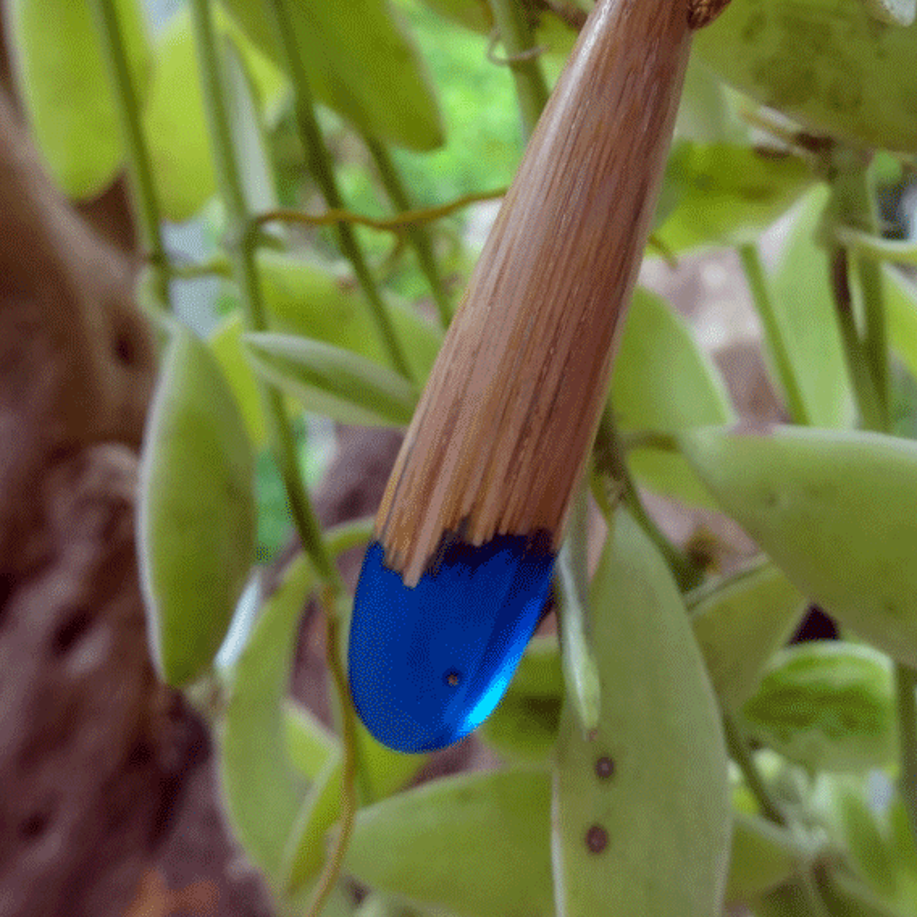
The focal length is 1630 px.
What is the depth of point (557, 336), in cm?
9.4
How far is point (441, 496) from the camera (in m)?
0.096
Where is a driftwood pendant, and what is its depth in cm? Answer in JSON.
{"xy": [523, 368], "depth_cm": 9.4}
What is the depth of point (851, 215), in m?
0.130
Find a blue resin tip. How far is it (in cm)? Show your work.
Location: (443, 638)
Edges: (367, 728), (528, 540)
Size in pixels = sqrt((528 - 367)^2 + (728 - 540)^2) = 248 px
Real size: about 1.5 cm
Distance = focal length * real size / size in pixels = 1630 * 1.5 / 248 = 9.9 cm
